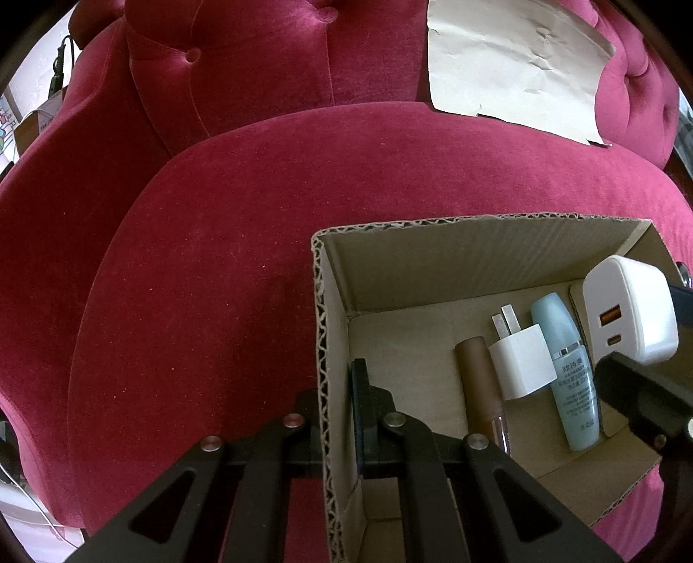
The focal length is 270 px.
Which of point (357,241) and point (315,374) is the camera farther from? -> Point (315,374).
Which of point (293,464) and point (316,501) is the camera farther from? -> Point (316,501).
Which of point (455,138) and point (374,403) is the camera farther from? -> Point (455,138).
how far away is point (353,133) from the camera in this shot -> Around 22.5 centimetres.
